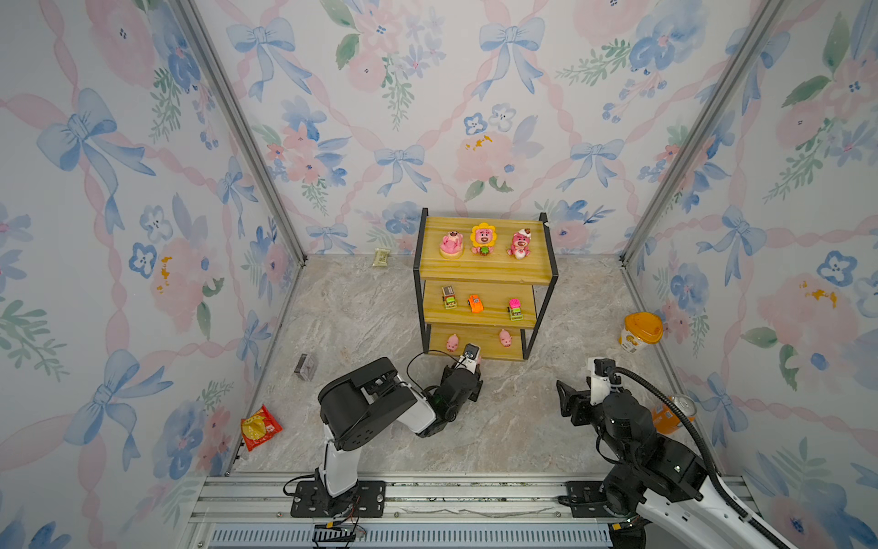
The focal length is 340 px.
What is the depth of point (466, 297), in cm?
88.1
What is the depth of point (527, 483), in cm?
79.2
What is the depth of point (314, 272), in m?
1.19
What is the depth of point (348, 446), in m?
0.49
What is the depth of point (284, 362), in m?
0.97
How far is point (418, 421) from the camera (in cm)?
65.0
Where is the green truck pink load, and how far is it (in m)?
(515, 308), 0.837 m
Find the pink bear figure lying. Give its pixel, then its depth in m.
(520, 244), 0.716 m
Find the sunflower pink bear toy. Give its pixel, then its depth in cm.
(483, 236), 72.1 cm
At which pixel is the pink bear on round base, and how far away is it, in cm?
(452, 246), 72.8 cm
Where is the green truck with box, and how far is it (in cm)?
(448, 293), 85.5 cm
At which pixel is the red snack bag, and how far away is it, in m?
(261, 426), 0.822 m
